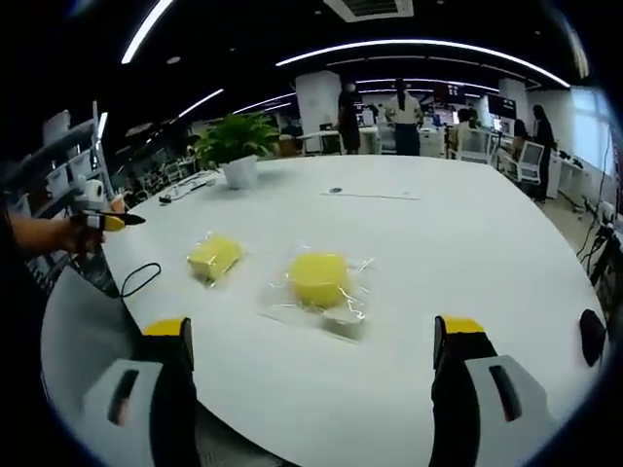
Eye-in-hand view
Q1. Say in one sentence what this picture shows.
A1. The picture shows a wide-angle view over a white table in a busy office, with yellow plastic-wrapped items in front of a gripper and a leafy potted plant farther back.

Q2. Where along the depth axis is the point at [215, 257], counting from the camera? I need it in m. Round it.
A2. Close to 0.34 m.

Q3. does the camera sit more than 0.13 m from the point at [318, 277]
A3. yep

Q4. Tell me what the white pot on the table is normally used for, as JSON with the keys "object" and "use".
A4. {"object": "white pot", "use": "holding a growing plant and its soil"}

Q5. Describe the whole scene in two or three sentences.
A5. A large white table fills much of the view, with two yellow items in clear plastic wrapping and a potted green plant on it. Gripper fingers with yellow tips reach in from the bottom, and a hand holding something yellow and black is at the left. Behind the table is an open office with people, white chairs, desks and long strip lights on a dark ceiling.

Q6. What's the range from the camera to the large white table at [467, 243]? I need it in m. Round it.
A6. 0.30 m from the camera.

